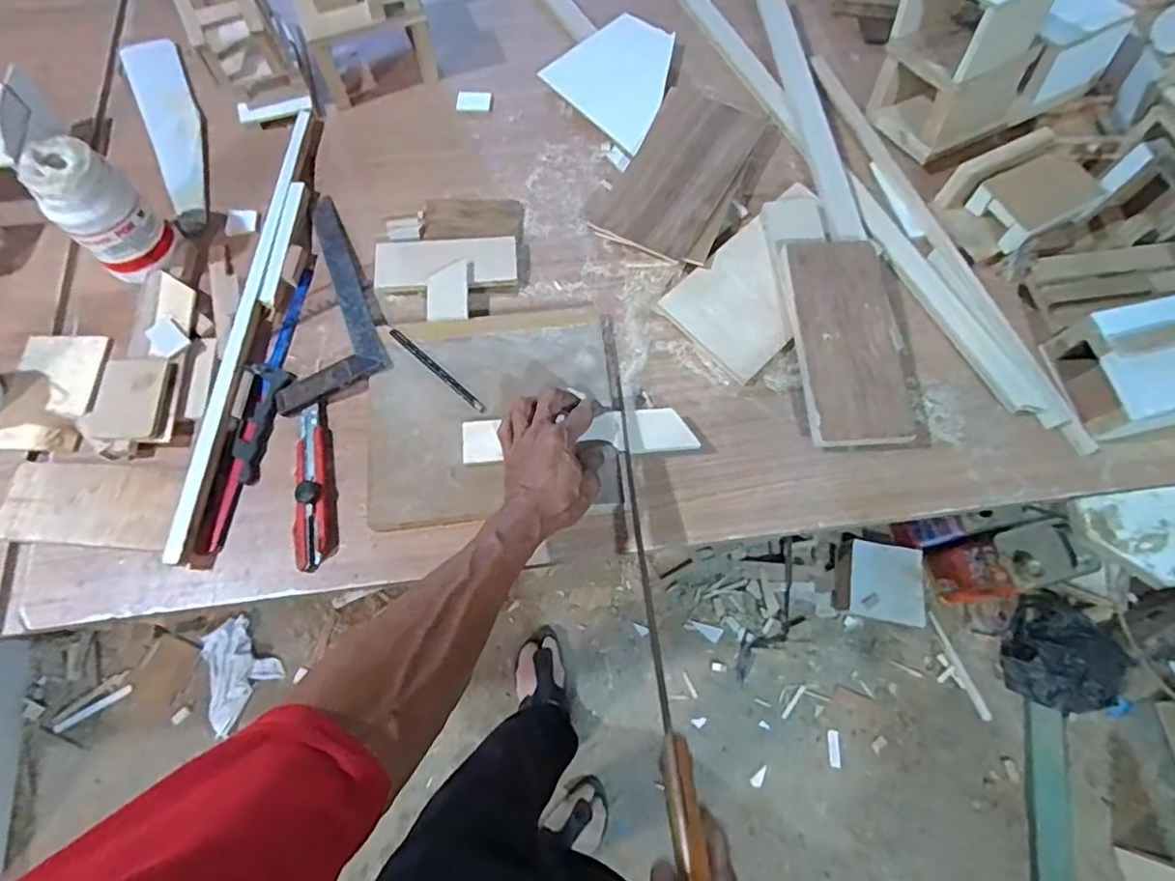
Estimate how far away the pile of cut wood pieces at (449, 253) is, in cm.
65.9
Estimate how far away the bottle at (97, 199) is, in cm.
60.7
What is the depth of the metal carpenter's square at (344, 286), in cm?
64.8
